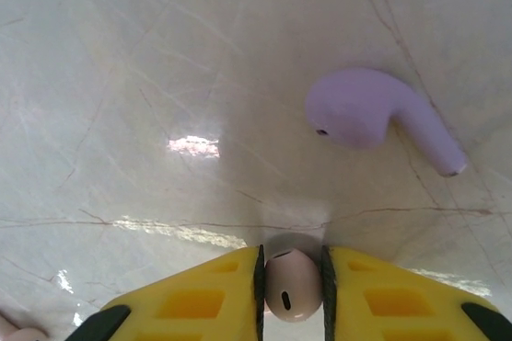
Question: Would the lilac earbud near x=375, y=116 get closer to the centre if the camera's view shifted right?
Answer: Yes.

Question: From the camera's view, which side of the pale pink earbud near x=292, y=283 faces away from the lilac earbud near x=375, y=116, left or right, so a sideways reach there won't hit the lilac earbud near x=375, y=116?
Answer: Left.

